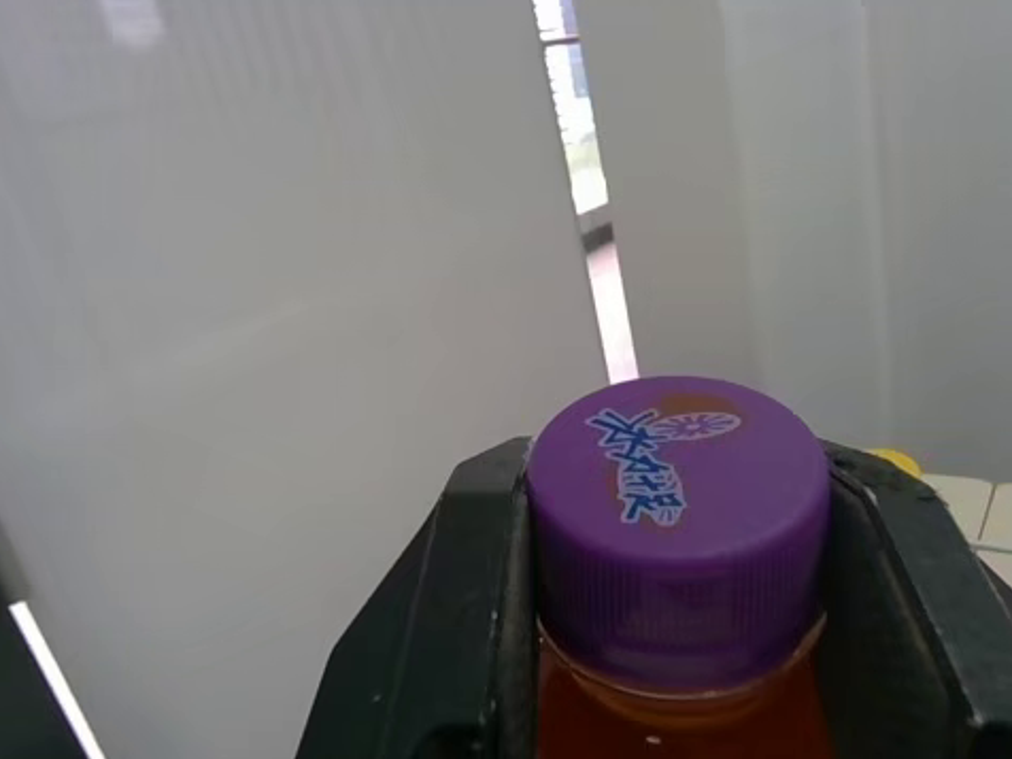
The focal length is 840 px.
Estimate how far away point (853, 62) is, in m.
0.88
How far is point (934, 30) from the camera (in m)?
0.84
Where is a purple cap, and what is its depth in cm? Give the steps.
Pixel: (681, 487)
Opposite edges: (536, 541), (826, 526)
Apparent size = √((826 - 536)² + (541 - 526)²) = 290 px
True size ≈ 2.8 cm
Distance = focal length · true size / apparent size = 840 · 2.8 / 290 = 8.1 cm
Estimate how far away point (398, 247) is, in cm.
78.0
